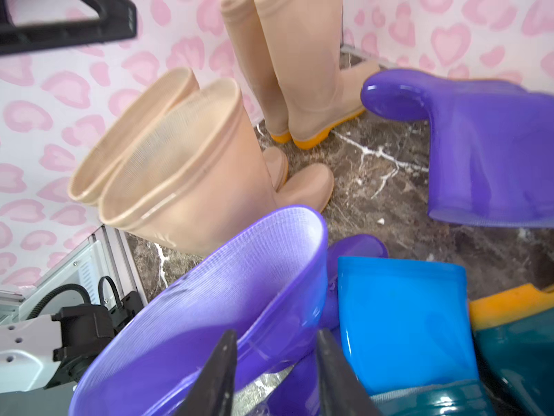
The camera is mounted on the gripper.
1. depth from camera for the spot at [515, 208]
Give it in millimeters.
278
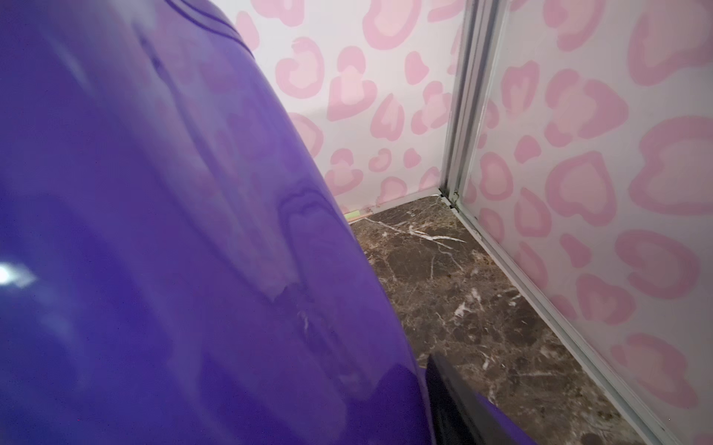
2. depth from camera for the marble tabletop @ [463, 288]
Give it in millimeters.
312
